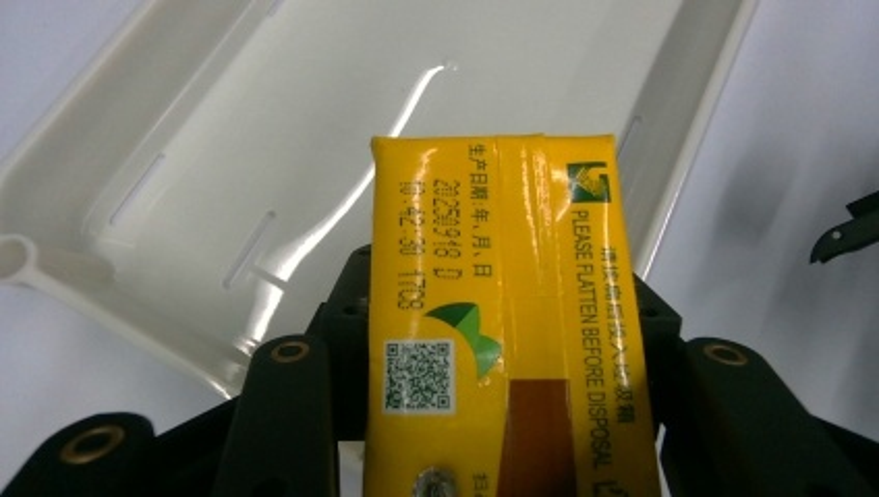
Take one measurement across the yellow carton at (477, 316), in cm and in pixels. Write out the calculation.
Physical span ~ 4.3 cm
Endpoints: (372, 316), (637, 316)
Span in the image = 637 - 372 = 265 px
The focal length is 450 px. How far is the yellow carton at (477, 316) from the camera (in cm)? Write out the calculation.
Depth = focal length * physical span / span in the image = 450 * 4.3 / 265 = 7.3 cm
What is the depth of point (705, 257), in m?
0.190
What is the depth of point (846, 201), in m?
0.199
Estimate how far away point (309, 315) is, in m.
0.178
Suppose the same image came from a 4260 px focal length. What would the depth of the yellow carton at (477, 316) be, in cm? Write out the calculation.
Depth = focal length * physical span / span in the image = 4260 * 4.3 / 265 = 69.1 cm
